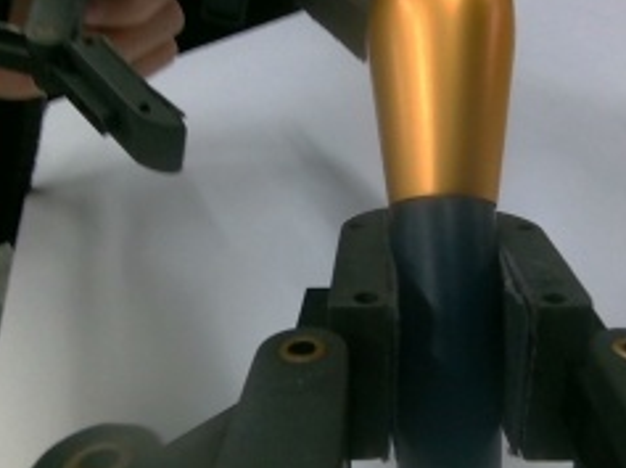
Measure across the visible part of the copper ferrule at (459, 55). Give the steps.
Real size ~ 2.0 cm
Edge pixels: (371, 55), (511, 55)
Size in pixels = 511 - 371 = 140 px
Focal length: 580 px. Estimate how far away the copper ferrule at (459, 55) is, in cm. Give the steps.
Distance from the camera = focal length * real size / size in pixels = 580 * 2.0 / 140 = 8.3 cm
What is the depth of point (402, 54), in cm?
7.9
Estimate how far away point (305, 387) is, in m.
0.06
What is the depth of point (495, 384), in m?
0.08
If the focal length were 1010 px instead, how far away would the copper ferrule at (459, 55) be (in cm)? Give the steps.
Distance from the camera = focal length * real size / size in pixels = 1010 * 2.0 / 140 = 14.4 cm
